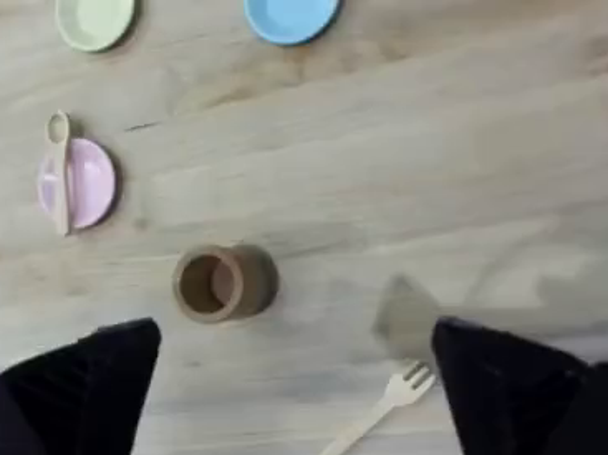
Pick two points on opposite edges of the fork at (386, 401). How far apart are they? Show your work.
Real size ~ 9.5 cm
Edges: (333, 440), (429, 370)
Size in pixels = sqrt((429 - 333)**2 + (440 - 370)**2) = 119 px
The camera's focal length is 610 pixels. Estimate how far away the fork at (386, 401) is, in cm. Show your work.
Distance = focal length * real size / size in pixels = 610 * 9.5 / 119 = 48.7 cm
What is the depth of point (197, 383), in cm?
51.5
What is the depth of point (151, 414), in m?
0.529
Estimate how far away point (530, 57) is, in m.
0.432
